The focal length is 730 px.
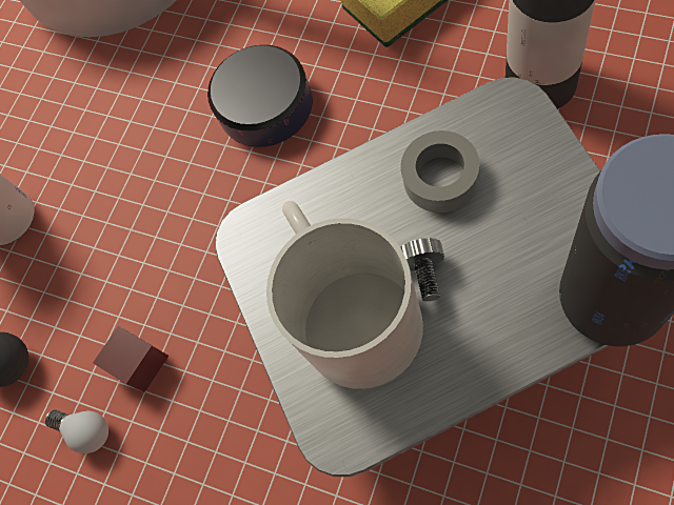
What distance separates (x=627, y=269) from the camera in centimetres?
32.1

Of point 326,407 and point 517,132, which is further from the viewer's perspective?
point 517,132

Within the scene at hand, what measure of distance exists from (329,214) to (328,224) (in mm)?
99

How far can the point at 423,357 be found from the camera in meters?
0.454

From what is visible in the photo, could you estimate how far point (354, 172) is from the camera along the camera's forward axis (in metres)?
0.509

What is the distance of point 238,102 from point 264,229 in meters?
0.157

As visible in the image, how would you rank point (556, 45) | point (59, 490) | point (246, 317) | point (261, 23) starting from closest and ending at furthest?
point (246, 317) → point (556, 45) → point (59, 490) → point (261, 23)

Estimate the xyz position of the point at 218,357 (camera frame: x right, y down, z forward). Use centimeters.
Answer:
(-9.1, 8.1, 57.4)

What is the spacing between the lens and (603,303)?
37.1 cm

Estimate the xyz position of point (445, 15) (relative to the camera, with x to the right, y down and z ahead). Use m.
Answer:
(0.097, -0.212, 0.651)

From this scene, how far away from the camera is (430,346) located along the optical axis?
0.455 metres

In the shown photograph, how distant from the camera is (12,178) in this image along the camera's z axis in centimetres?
67.0

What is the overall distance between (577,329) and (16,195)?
462 millimetres

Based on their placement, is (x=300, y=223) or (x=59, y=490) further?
(x=59, y=490)

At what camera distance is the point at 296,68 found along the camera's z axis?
616mm

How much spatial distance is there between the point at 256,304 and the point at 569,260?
20.4cm

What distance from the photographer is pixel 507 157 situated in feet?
1.616
